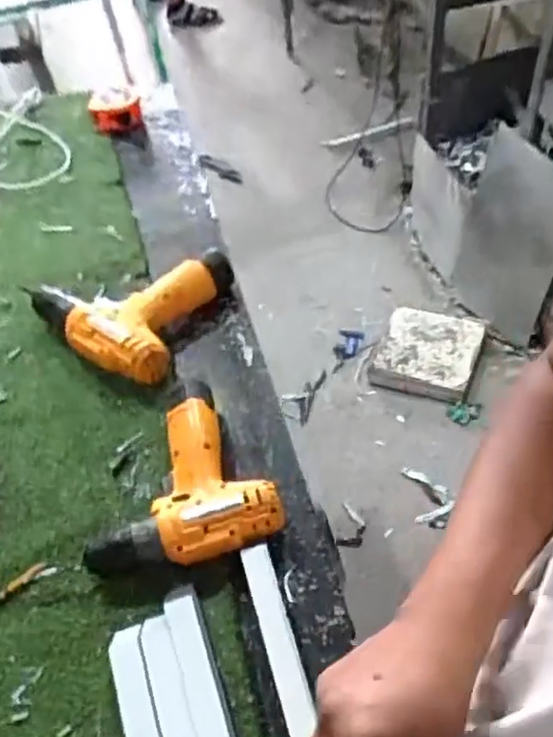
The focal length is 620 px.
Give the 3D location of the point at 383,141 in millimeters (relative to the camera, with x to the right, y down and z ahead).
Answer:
(437, -786, 2600)

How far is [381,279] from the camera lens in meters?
2.183

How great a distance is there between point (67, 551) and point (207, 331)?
0.310 meters

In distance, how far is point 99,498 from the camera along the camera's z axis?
0.659 metres

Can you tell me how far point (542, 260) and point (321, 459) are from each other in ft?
2.813

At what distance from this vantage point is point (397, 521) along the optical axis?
154.9 centimetres

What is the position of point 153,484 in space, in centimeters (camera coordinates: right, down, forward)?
(-12.5, 13.1, 67.0)

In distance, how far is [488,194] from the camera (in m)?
1.751

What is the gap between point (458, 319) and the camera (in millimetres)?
1882

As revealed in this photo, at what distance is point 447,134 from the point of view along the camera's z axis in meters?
2.181

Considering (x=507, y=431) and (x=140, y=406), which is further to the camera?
(x=140, y=406)

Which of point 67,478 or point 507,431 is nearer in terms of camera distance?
point 507,431

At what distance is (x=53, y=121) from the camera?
113.4cm

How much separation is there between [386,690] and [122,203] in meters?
0.822

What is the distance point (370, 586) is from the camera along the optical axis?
138.6 centimetres

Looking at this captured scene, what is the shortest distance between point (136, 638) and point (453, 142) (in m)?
2.026

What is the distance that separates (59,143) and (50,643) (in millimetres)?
741

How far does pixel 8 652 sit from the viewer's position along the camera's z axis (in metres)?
0.557

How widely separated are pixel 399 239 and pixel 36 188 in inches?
60.18

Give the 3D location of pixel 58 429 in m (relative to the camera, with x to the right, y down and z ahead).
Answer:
(-0.227, 0.081, 0.722)
